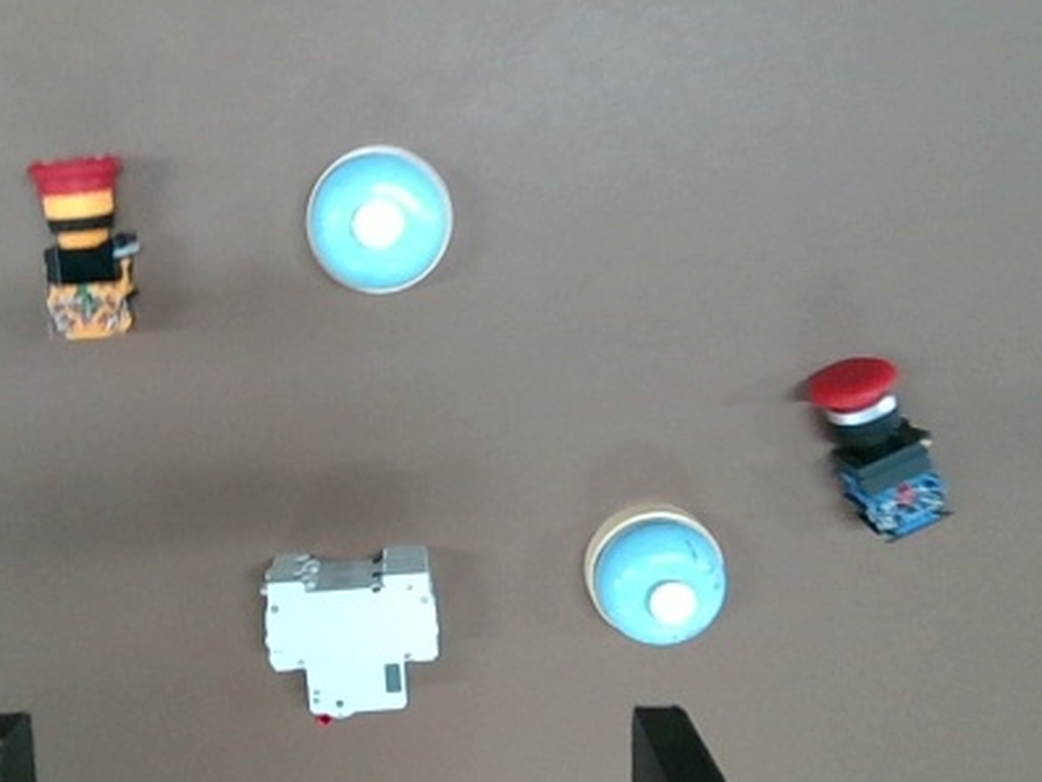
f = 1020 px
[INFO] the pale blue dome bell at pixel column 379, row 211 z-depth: 42.2 centimetres
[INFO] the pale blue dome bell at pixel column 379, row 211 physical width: 6.2 centimetres
